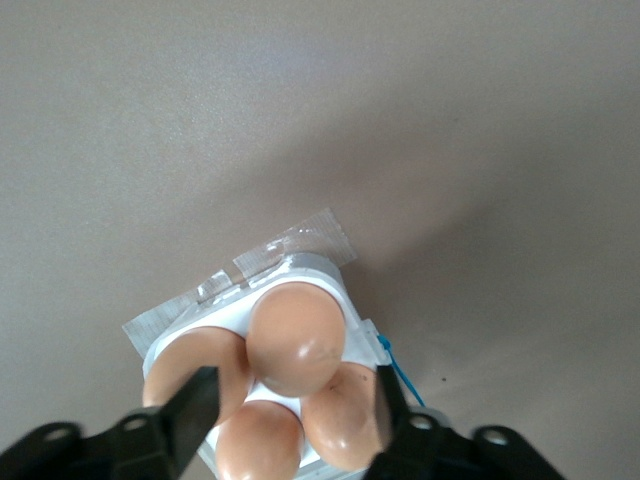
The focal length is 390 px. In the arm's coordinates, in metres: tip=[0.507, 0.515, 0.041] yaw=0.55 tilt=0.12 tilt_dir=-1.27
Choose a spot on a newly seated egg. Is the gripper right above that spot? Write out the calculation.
Newly seated egg: at (297, 336)
Going straight down, the gripper lands at: (296, 382)
Offset right in the picture ≈ 0.002 m
Offset up in the picture ≈ 0.026 m
Picture right, in the arm's axes = (cos(yaw), sin(yaw)) = (cos(0.55), sin(0.55)) = (0.853, 0.523)
Picture up, in the arm's axes = (-sin(yaw), cos(yaw)) = (-0.523, 0.853)
Move = offset right × picture right + offset up × picture up = 0.002 × (0.853, 0.523) + 0.026 × (-0.523, 0.853) = (-0.012, 0.023) m
Target = tip + move = (0.507, 0.515) + (-0.012, 0.023) = (0.495, 0.538) m
Distance to move = √((-0.012)² + 0.023²) = 0.026 m
Lined up (within 0.02 m)? 0.026 ≥ 0.02, so no
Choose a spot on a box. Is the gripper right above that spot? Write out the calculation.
Box: at (299, 276)
Going straight down, the gripper lands at: (296, 382)
Offset right in the picture ≈ 0.001 m
Offset up in the picture ≈ 0.043 m
Picture right, in the arm's axes = (cos(yaw), sin(yaw)) = (cos(0.55), sin(0.55)) = (0.853, 0.523)
Picture up, in the arm's axes = (-sin(yaw), cos(yaw)) = (-0.523, 0.853)
Move = offset right × picture right + offset up × picture up = 0.001 × (0.853, 0.523) + 0.043 × (-0.523, 0.853) = (-0.022, 0.037) m
Target = tip + move = (0.507, 0.515) + (-0.022, 0.037) = (0.485, 0.552) m
Distance to move = √((-0.022)² + 0.037²) = 0.043 m
Lined up (within 0.02 m)? 0.043 ≥ 0.02, so no
